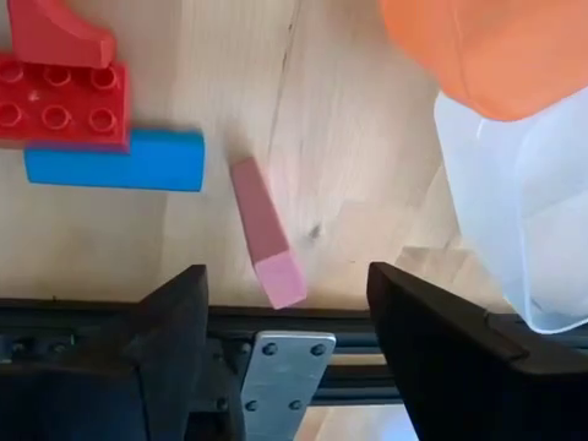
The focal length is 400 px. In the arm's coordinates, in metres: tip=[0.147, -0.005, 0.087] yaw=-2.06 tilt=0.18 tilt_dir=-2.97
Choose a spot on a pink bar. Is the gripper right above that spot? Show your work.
Pink bar: pixel (266, 233)
Where the gripper would land: (264, 214)
Gap right in the image ≈ 0.000 m
Gap up in the image ≈ -0.004 m
Image right, in the arm's axes = (cos(yaw), sin(yaw)) = (cos(-2.06), sin(-2.06)) = (-0.470, -0.883)
Image up, in the arm's axes = (-sin(yaw), cos(yaw)) = (0.883, -0.470)
Move = gap right · image right + gap up · image up = 0.000 · (-0.470, -0.883) + (-0.004) · (0.883, -0.470) = (-0.004, 0.002) m
Goal = tip + move = (0.147, -0.005) + (-0.004, 0.002) = (0.143, -0.003) m
Length of the move = √((-0.004)² + 0.002²) = 0.004 m
Lined up (within 0.02 m)? 0.004 < 0.02, so yes
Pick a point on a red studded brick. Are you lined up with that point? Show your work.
Red studded brick: pixel (36, 99)
Where the gripper would land: (264, 214)
Gap right in the image ≈ -0.080 m
Gap up in the image ≈ 0.038 m
Image right, in the arm's axes = (cos(yaw), sin(yaw)) = (cos(-2.06), sin(-2.06)) = (-0.470, -0.883)
Image up, in the arm's axes = (-sin(yaw), cos(yaw)) = (0.883, -0.470)
Move = gap right · image right + gap up · image up = -0.080 · (-0.470, -0.883) + 0.038 · (0.883, -0.470) = (0.071, 0.053) m
Goal = tip + move = (0.147, -0.005) + (0.071, 0.053) = (0.218, 0.048) m
Length of the move = √(0.071² + 0.053²) = 0.089 m
Lined up (within 0.02 m)? 0.089 ≥ 0.02, so no
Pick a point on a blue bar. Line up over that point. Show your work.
Blue bar: pixel (116, 159)
Where the gripper would land: (264, 214)
Gap right in the image ≈ -0.058 m
Gap up in the image ≈ 0.009 m
Image right, in the arm's axes = (cos(yaw), sin(yaw)) = (cos(-2.06), sin(-2.06)) = (-0.470, -0.883)
Image up, in the arm's axes = (-sin(yaw), cos(yaw)) = (0.883, -0.470)
Move = gap right · image right + gap up · image up = -0.058 · (-0.470, -0.883) + 0.009 · (0.883, -0.470) = (0.035, 0.047) m
Goal = tip + move = (0.147, -0.005) + (0.035, 0.047) = (0.182, 0.042) m
Length of the move = √(0.035² + 0.047²) = 0.059 m
Lined up to begin with (within 0.02 m)? 0.059 ≥ 0.02, so no
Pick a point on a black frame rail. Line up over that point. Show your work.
Black frame rail: pixel (346, 382)
Where the gripper would land: (264, 214)
Gap right in the image ≈ 0.069 m
Gap up in the image ≈ -0.166 m
Image right, in the arm's axes = (cos(yaw), sin(yaw)) = (cos(-2.06), sin(-2.06)) = (-0.470, -0.883)
Image up, in the arm's axes = (-sin(yaw), cos(yaw)) = (0.883, -0.470)
Move = gap right · image right + gap up · image up = 0.069 · (-0.470, -0.883) + (-0.166) · (0.883, -0.470) = (-0.179, 0.017) m
Goal = tip + move = (0.147, -0.005) + (-0.179, 0.017) = (-0.032, 0.012) m
Length of the move = √((-0.179)² + 0.017²) = 0.180 m
Lined up to begin with (within 0.02 m)? 0.180 ≥ 0.02, so no
